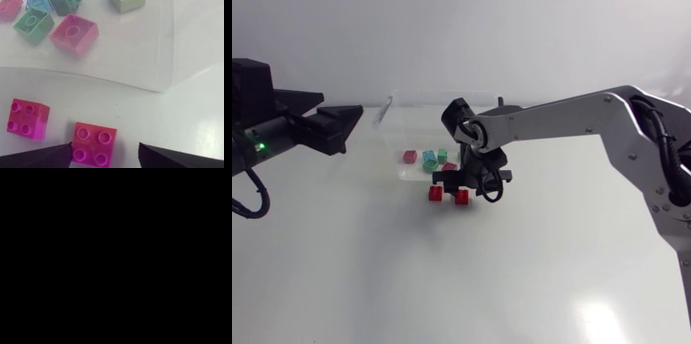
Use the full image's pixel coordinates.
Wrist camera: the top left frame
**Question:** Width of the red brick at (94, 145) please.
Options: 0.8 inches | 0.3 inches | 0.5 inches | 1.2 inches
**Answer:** 1.2 inches

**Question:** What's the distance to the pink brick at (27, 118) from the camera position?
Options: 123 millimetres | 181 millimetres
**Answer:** 123 millimetres

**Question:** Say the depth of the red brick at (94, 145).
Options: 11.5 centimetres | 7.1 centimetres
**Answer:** 11.5 centimetres

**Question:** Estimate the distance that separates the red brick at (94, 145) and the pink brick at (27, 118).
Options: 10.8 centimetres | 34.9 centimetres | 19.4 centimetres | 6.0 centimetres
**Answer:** 6.0 centimetres

